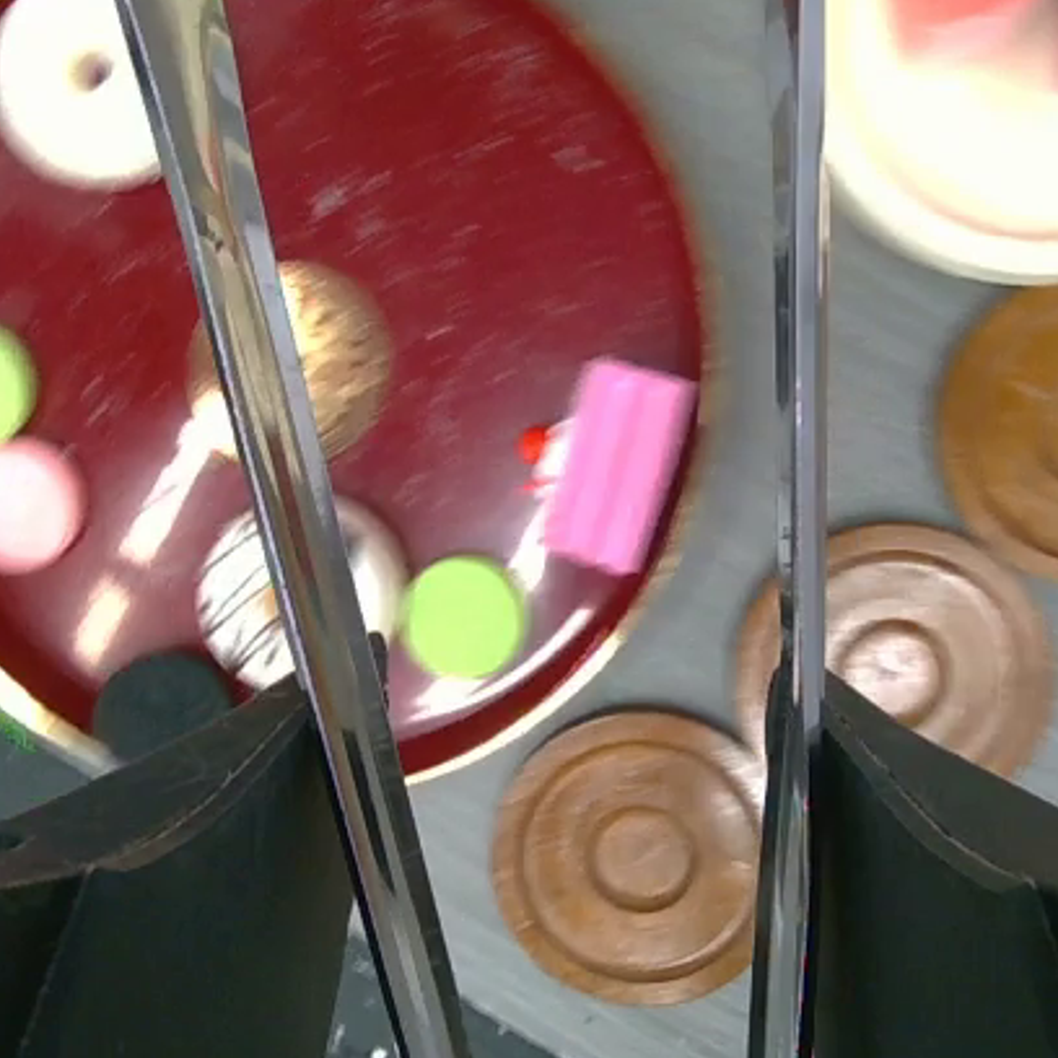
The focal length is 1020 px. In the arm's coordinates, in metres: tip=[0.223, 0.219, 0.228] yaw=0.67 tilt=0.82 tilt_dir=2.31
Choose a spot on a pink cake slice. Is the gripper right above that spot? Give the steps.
Pink cake slice: at (628, 423)
Where the gripper would land: (627, 568)
Offset right in the picture ≈ 0.000 m
Offset up in the picture ≈ 0.047 m
Picture right, in the arm's axes = (cos(yaw), sin(yaw)) = (cos(0.67), sin(0.67)) = (0.784, 0.621)
Picture up, in the arm's axes = (-sin(yaw), cos(yaw)) = (-0.621, 0.784)
Move = offset right × picture right + offset up × picture up = 0.000 × (0.784, 0.621) + 0.047 × (-0.621, 0.784) = (-0.029, 0.037) m
New position = tip + move = (0.223, 0.219) + (-0.029, 0.037) = (0.194, 0.256) m
Distance to move = √((-0.029)² + 0.037²) = 0.047 m
Lined up (within 0.02 m)? 0.047 ≥ 0.02, so no
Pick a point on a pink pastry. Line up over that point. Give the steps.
Pink pastry: at (19, 501)
Where the gripper would land: (627, 568)
Offset right in the picture ≈ -0.220 m
Offset up in the picture ≈ 0.020 m
Picture right, in the arm's axes = (cos(yaw), sin(yaw)) = (cos(0.67), sin(0.67)) = (0.784, 0.621)
Picture up, in the arm's axes = (-sin(yaw), cos(yaw)) = (-0.621, 0.784)
Move = offset right × picture right + offset up × picture up = -0.220 × (0.784, 0.621) + 0.020 × (-0.621, 0.784) = (-0.185, -0.121) m
New position = tip + move = (0.223, 0.219) + (-0.185, -0.121) = (0.038, 0.098) m
Distance to move = √((-0.185)² + (-0.121)²) = 0.221 m
Lined up before the move (within 0.02 m)? 0.221 ≥ 0.02, so no
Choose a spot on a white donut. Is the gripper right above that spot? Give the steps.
White donut: at (63, 99)
Where the gripper would land: (627, 568)
Offset right in the picture ≈ -0.183 m
Offset up in the picture ≈ 0.151 m
Picture right, in the arm's axes = (cos(yaw), sin(yaw)) = (cos(0.67), sin(0.67)) = (0.784, 0.621)
Picture up, in the arm's axes = (-sin(yaw), cos(yaw)) = (-0.621, 0.784)
Move = offset right × picture right + offset up × picture up = -0.183 × (0.784, 0.621) + 0.151 × (-0.621, 0.784) = (-0.237, 0.005) m
New position = tip + move = (0.223, 0.219) + (-0.237, 0.005) = (-0.014, 0.224) m
Distance to move = √((-0.237)² + 0.005²) = 0.237 m
Lined up (within 0.02 m)? 0.237 ≥ 0.02, so no
